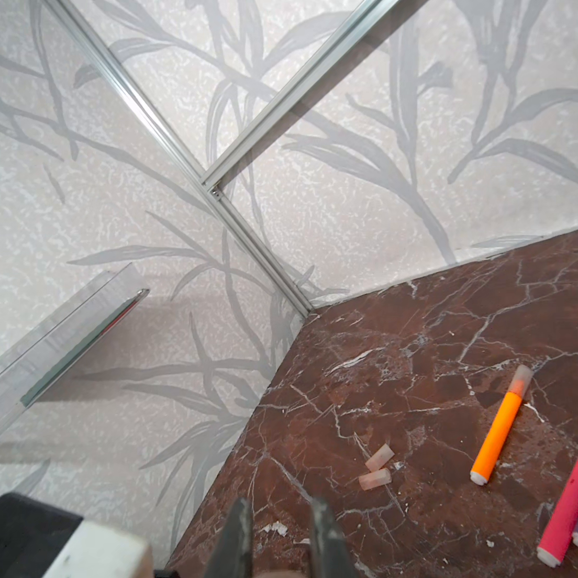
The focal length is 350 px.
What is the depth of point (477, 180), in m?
0.557
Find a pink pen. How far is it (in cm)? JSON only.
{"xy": [555, 542], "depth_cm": 27.1}
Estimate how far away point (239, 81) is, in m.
0.639
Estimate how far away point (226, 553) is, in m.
0.071
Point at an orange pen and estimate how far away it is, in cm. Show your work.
Pixel: (492, 446)
Opposite edges: (476, 483), (527, 367)
Apparent size = √((527 − 476)² + (483 − 367)²) = 127 px
Physical size ≈ 13.3 cm
Distance from the camera = focal length × physical size ÷ apparent size = 350 × 13.3 ÷ 127 = 36.7 cm
